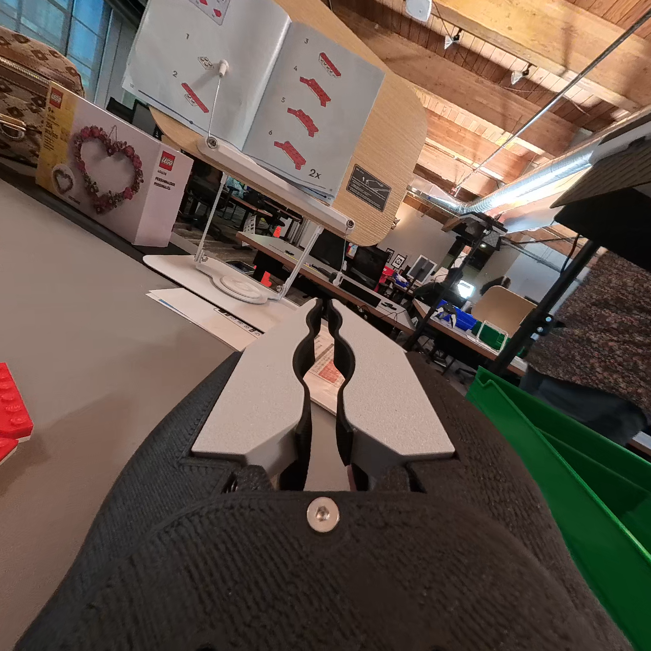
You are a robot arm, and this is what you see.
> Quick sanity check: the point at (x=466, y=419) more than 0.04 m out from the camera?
Yes.
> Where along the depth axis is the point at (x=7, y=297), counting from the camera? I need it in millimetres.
Roughly 196 mm.
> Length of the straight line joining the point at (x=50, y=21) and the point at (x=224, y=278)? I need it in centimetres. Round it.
Roughly 823 cm.
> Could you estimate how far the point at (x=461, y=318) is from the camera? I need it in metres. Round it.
Roughly 1.90 m.
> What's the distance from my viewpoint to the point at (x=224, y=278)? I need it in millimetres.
Roughly 408 mm.
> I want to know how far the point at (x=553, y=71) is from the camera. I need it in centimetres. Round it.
Roughly 248 cm.
